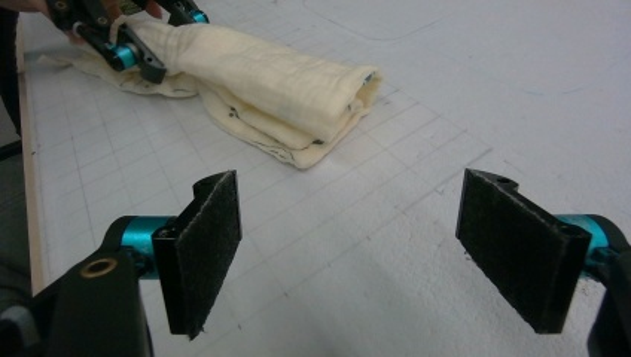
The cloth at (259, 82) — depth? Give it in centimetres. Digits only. 19.6
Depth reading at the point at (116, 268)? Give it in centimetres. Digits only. 6.2
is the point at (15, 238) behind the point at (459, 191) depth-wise yes
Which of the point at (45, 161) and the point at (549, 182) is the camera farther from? point at (45, 161)
